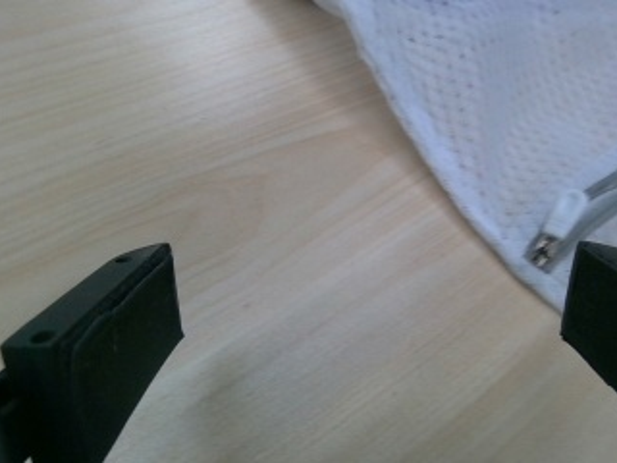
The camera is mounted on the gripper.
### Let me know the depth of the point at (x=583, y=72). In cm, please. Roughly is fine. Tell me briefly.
The depth is 19 centimeters.

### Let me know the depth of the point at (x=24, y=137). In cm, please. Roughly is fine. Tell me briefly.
The depth is 17 centimeters.

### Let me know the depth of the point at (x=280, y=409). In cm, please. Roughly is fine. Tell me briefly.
The depth is 13 centimeters.

